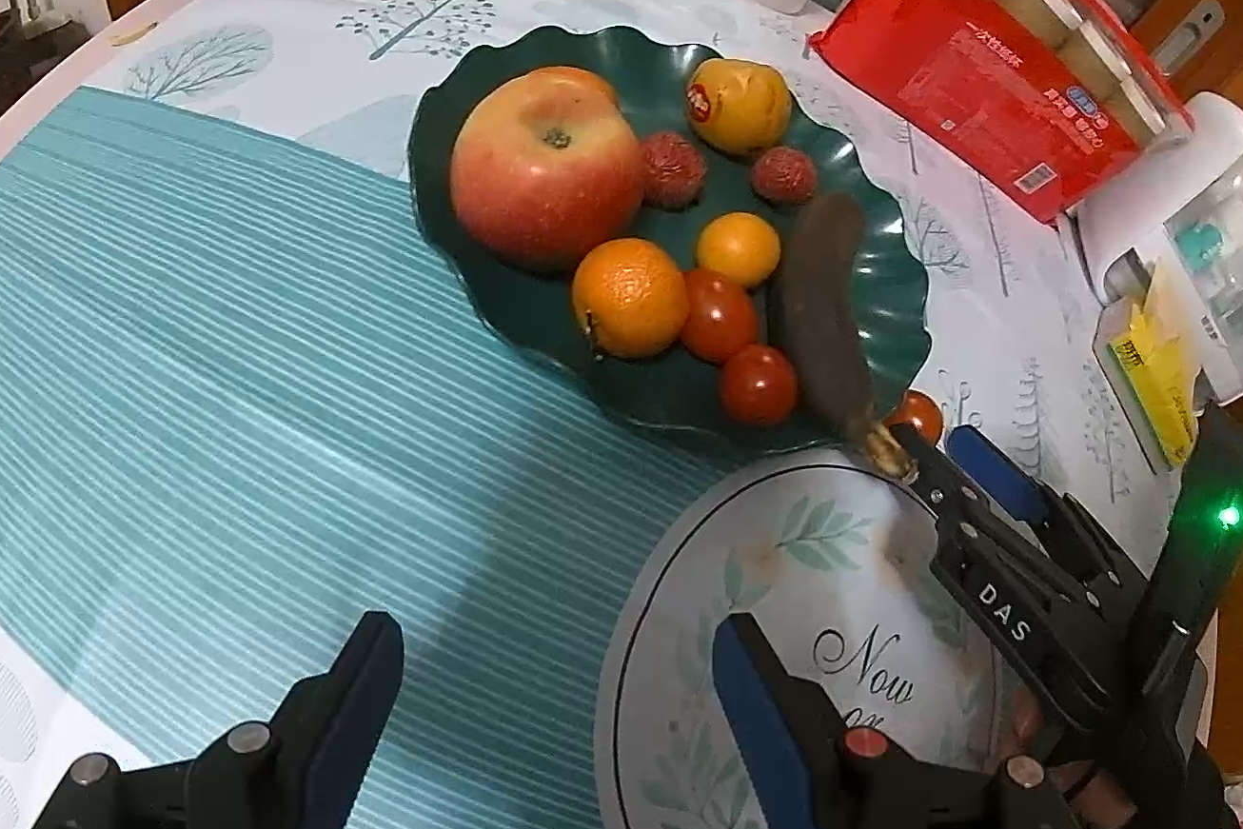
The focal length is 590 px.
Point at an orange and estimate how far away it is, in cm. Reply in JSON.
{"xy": [630, 287], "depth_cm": 16.9}
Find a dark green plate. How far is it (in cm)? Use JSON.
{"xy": [673, 391], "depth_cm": 19.5}
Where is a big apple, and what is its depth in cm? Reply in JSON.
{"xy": [545, 167], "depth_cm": 16.2}
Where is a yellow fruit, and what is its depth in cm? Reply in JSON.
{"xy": [736, 103], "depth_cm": 21.8}
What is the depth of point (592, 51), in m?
0.244
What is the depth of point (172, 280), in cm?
18.3
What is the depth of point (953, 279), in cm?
28.4
